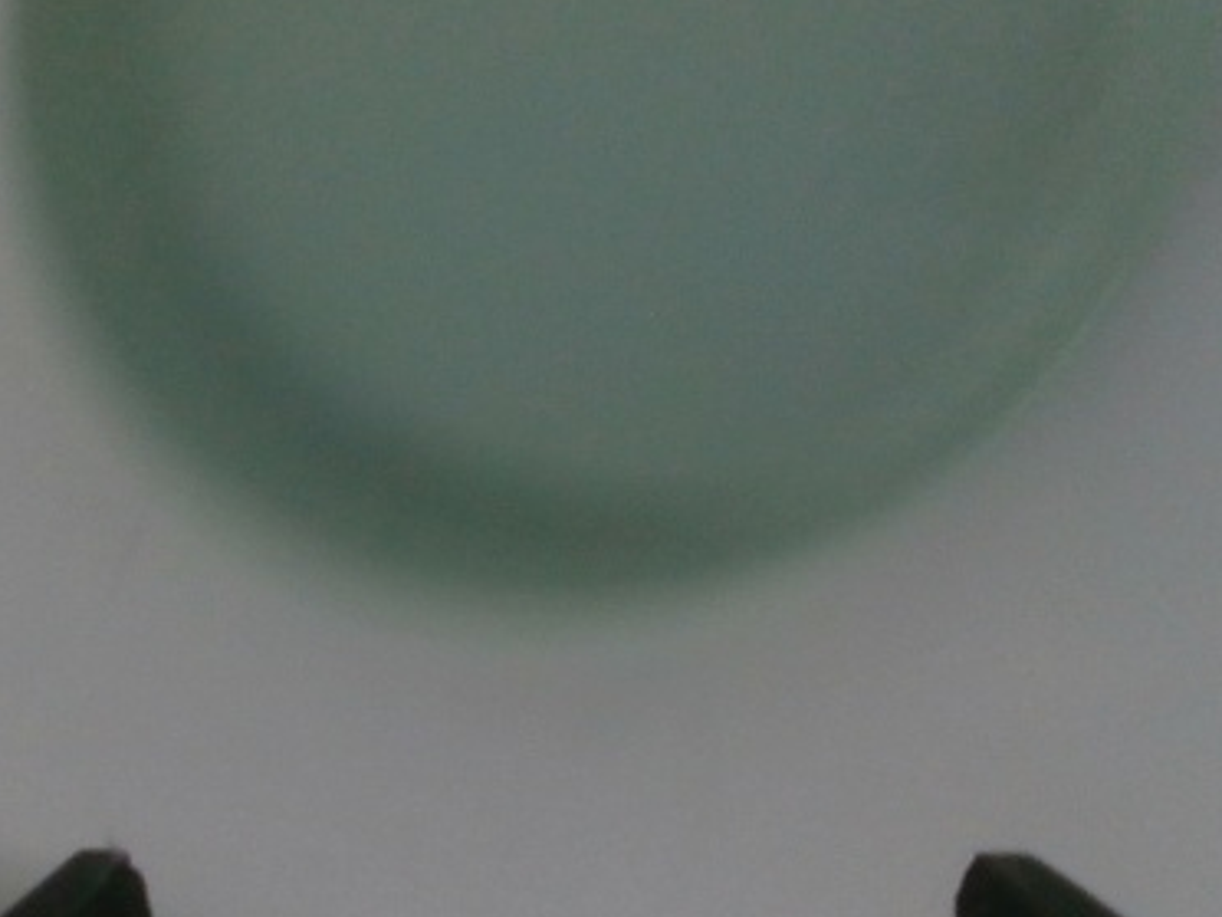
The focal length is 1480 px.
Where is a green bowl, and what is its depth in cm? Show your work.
Position in the image: (602, 267)
Opposite edges: (64, 282), (1115, 282)
Size in the image = 1115 - 64 = 1051 px
Actual size ≈ 17.0 cm
Distance from the camera = focal length × actual size / size in the image = 1480 × 17.0 / 1051 = 23.9 cm
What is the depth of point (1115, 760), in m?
0.217
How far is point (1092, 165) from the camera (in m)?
0.226
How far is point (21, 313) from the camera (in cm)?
25.9
